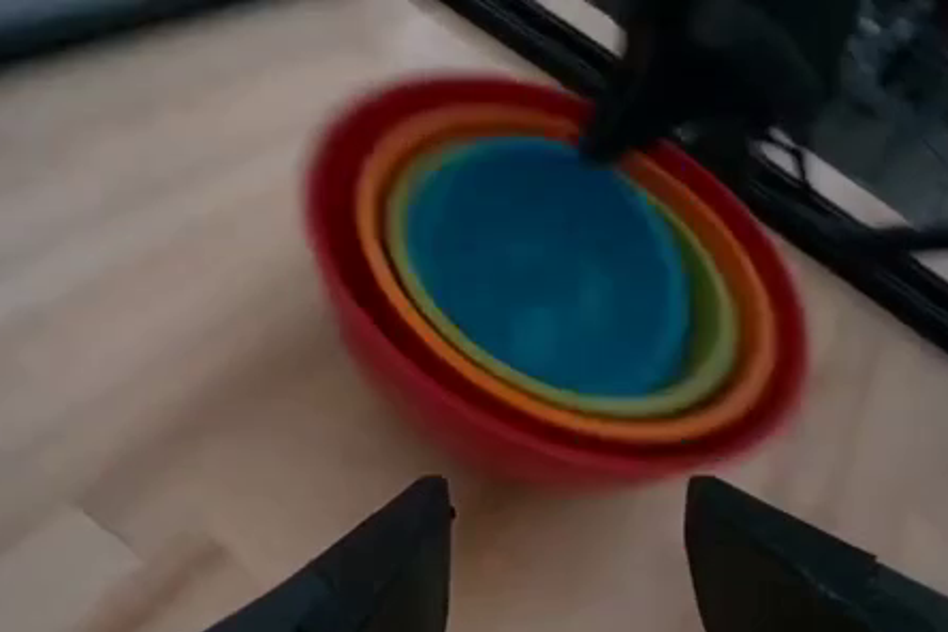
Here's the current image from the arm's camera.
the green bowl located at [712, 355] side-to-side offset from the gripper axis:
3.5 in right.
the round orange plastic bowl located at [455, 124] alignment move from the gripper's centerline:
1.7 in left and 2.5 in up.
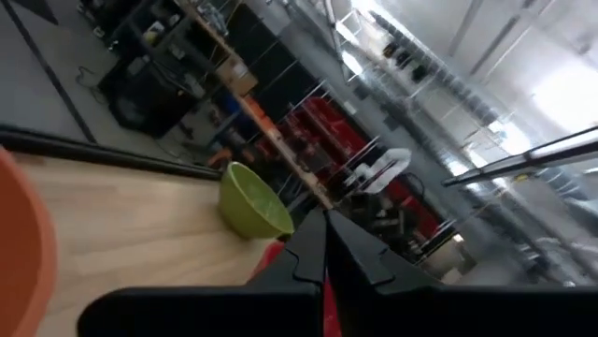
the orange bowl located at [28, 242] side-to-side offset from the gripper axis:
6.4 in left.
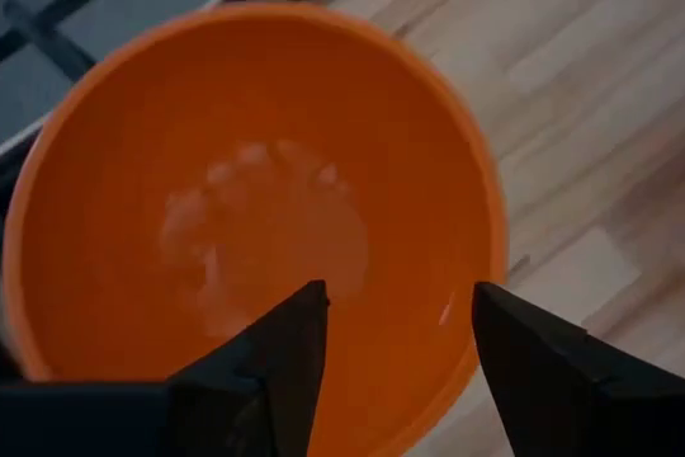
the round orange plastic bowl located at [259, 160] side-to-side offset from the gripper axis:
3.0 in left.
